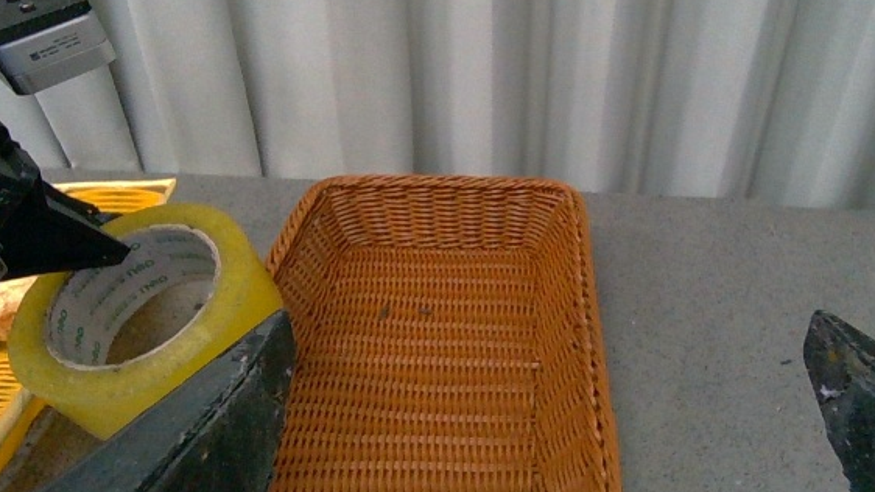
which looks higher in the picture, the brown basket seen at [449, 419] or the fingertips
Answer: The fingertips
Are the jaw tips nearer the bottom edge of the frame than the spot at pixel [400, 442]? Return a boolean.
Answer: False
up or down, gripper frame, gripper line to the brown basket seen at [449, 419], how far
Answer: 26.5 centimeters down
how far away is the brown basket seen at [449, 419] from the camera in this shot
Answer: About 40.5 centimeters
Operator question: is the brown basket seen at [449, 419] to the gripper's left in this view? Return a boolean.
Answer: True
